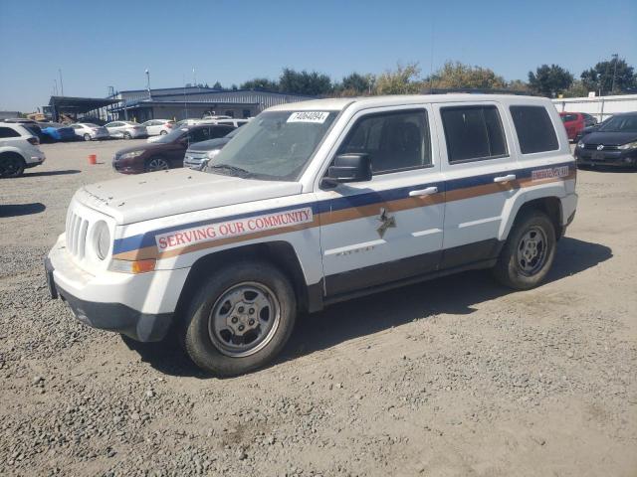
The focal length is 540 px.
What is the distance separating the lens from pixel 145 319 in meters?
3.52

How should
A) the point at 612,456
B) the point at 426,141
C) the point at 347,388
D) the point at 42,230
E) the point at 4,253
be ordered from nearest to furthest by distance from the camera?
the point at 612,456 → the point at 347,388 → the point at 426,141 → the point at 4,253 → the point at 42,230

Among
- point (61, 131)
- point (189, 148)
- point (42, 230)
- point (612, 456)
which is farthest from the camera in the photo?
point (61, 131)

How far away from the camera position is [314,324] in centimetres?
491

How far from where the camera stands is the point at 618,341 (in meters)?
4.42

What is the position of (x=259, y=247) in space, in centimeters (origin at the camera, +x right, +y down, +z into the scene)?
(-44, 7, 396)

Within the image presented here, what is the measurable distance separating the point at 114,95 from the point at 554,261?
6940 centimetres

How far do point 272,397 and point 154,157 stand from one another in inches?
484

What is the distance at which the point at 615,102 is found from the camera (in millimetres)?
36906

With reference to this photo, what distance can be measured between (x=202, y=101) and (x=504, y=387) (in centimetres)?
5229

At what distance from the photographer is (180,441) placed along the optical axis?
319 centimetres

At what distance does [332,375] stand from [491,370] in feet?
3.85

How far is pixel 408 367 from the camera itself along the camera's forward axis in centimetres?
403

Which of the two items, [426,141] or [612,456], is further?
[426,141]

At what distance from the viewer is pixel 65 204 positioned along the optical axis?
36.2 feet

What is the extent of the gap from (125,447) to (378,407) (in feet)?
5.16

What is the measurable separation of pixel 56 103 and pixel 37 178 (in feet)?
153

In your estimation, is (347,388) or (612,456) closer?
(612,456)

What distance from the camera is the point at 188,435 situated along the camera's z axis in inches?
128

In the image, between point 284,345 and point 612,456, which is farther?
point 284,345

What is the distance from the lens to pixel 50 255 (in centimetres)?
427

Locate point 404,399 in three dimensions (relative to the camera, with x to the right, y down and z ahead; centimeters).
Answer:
(58, 109, 360)

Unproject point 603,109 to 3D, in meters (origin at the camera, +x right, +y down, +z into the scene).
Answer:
(19.86, -8.98, 37.28)
